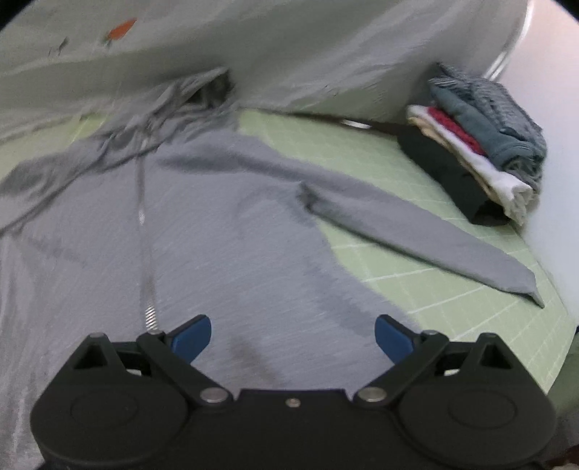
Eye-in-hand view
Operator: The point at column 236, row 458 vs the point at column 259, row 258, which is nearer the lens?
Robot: the point at column 236, row 458
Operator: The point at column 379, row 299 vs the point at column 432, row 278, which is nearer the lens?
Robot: the point at column 379, row 299
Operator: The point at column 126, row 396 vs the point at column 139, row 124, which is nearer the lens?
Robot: the point at column 126, row 396
